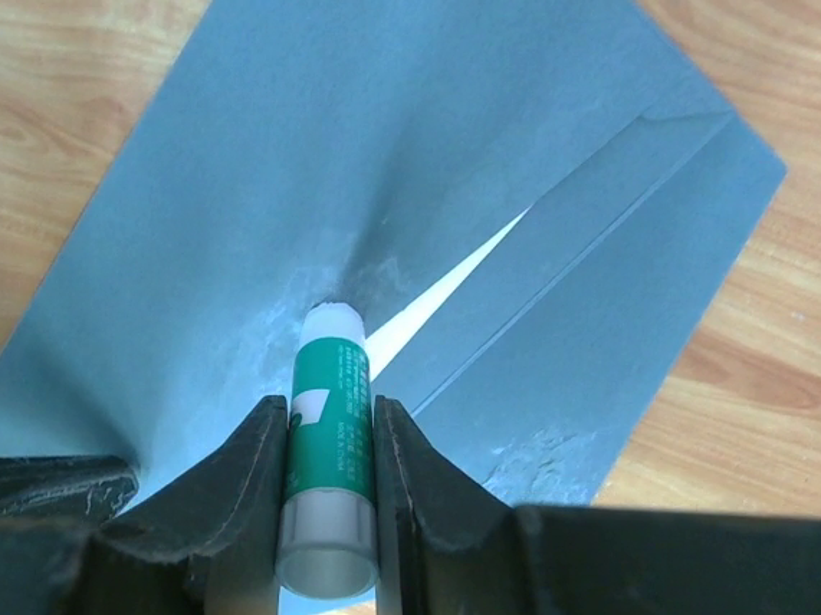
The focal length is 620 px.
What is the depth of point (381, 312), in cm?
17.3
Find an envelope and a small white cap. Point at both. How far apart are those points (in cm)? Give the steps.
Envelope: pixel (361, 128), depth ≈ 15.2 cm
Small white cap: pixel (327, 530), depth ≈ 10.7 cm
Offset in the image plane ≈ 8.6 cm
Depth offset = 15.2 − 10.7 = 4.5 cm
Straight-line distance = √(offset in the image plane² + depth offset²) = √(8.6² + 4.5²) = 9.7 cm
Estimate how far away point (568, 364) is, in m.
0.175
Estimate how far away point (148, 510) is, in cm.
8.4
